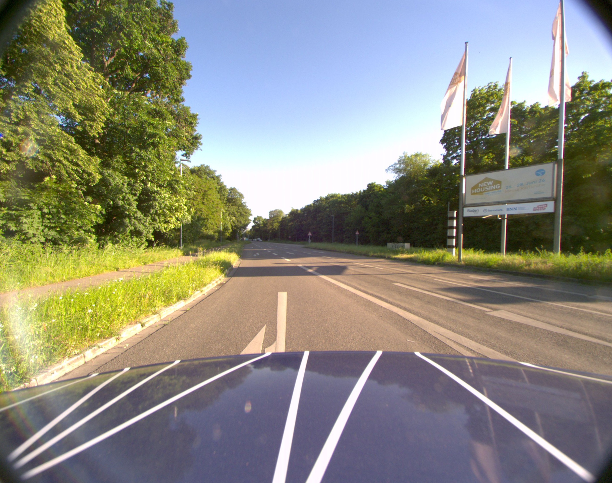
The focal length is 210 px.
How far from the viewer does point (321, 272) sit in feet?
34.4

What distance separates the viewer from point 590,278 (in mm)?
6598

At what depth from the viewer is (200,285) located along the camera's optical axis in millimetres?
6711

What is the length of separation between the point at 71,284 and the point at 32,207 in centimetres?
435

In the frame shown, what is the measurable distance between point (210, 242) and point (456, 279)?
36995 mm

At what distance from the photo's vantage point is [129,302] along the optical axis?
15.6 feet

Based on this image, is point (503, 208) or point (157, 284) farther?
point (503, 208)

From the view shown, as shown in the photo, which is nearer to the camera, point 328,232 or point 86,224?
point 86,224

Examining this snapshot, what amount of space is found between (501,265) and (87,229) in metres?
19.8

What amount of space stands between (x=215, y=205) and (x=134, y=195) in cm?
3303

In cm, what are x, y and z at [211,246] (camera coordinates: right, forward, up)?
(-1576, 3554, -38)

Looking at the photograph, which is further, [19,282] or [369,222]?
[369,222]

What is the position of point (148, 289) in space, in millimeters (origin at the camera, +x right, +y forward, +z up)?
(-3944, 5329, -1125)

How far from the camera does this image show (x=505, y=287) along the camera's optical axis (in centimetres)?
678

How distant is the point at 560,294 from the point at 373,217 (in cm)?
4046

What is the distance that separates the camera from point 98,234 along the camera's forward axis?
14672mm

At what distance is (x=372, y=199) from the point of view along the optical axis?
54.1m

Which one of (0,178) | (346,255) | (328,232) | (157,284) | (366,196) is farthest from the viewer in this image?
(328,232)

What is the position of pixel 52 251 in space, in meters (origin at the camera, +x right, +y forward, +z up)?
(-11.06, 9.34, -0.31)

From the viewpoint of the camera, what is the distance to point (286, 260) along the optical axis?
657 inches

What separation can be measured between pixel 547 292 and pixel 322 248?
24292 mm

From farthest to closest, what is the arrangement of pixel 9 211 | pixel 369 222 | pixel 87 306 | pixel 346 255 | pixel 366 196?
1. pixel 366 196
2. pixel 369 222
3. pixel 346 255
4. pixel 9 211
5. pixel 87 306

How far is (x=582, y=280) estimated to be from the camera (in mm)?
6767
